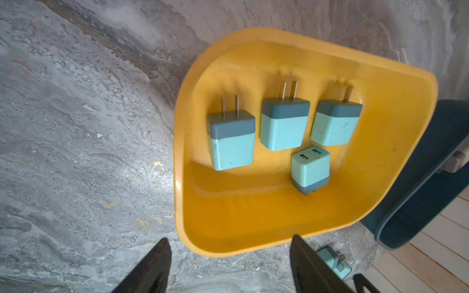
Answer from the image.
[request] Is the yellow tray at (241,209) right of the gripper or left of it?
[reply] right
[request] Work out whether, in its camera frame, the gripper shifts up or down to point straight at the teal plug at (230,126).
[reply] up
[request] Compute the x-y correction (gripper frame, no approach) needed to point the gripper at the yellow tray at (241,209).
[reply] right by 0.5 inches, down by 2.2 inches
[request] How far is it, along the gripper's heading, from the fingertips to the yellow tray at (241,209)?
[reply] approximately 3.1 inches
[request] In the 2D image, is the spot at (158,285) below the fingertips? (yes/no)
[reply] yes
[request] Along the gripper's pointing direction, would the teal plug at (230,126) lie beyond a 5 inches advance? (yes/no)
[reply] no
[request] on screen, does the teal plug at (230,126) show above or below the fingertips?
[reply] above
